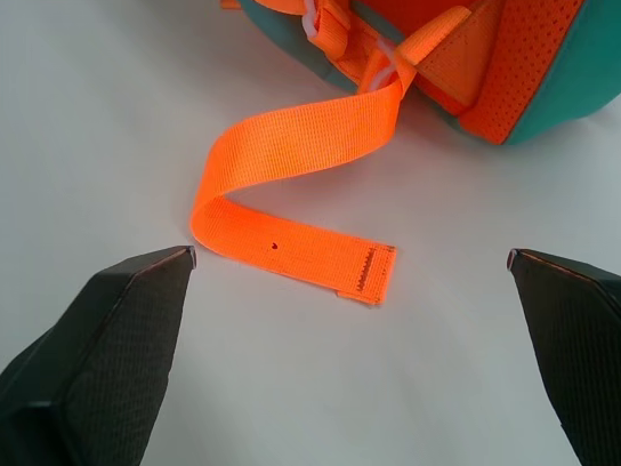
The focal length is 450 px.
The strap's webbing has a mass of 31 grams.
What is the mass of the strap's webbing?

The strap's webbing has a mass of 31 grams.

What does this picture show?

Two dark gripper fingers reach over a pale surface where an orange strap trails from an orange and teal fabric item.

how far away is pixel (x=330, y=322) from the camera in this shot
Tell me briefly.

17.8 centimeters from the camera.

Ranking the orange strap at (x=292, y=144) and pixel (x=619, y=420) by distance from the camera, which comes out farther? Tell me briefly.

The orange strap at (x=292, y=144) is the more distant one.

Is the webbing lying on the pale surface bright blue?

No, the webbing is bright orange.

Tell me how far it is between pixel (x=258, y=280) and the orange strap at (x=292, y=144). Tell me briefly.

It comes to 6.1 centimeters.

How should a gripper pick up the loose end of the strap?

Pinch it across its flat width.

